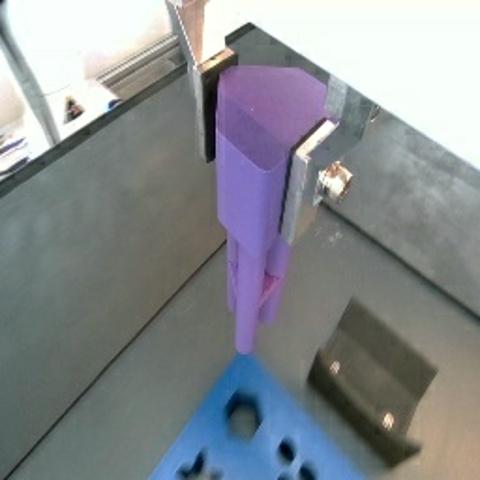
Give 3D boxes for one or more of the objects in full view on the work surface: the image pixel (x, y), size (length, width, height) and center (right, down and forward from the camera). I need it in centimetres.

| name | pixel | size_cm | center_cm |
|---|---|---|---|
| black metal bracket | [374, 379] | [11.7, 10.7, 6.3] | [16.5, 12.4, 36.5] |

